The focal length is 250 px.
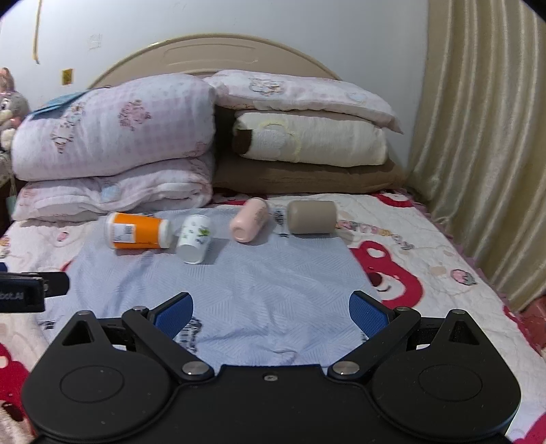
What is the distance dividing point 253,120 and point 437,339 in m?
0.704

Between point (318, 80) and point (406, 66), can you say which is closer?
point (318, 80)

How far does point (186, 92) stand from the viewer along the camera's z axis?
512 mm

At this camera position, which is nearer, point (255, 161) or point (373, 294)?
point (373, 294)

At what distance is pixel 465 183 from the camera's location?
856 mm

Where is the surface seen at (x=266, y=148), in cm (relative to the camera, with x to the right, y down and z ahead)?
(-0.8, -24.9, 68.6)

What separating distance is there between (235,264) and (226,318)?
0.433ft

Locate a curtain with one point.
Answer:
[485,137]

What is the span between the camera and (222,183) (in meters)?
0.734

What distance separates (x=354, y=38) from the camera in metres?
0.894

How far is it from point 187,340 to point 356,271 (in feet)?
1.117

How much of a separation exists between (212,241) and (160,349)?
489mm

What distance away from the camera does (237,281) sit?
0.450m

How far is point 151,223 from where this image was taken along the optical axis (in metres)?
0.474

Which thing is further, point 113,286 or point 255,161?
point 255,161

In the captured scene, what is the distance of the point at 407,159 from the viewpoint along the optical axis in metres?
1.283

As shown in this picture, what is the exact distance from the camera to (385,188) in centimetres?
82.3

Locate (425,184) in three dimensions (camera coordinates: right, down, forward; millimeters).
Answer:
(827, -276, 1142)
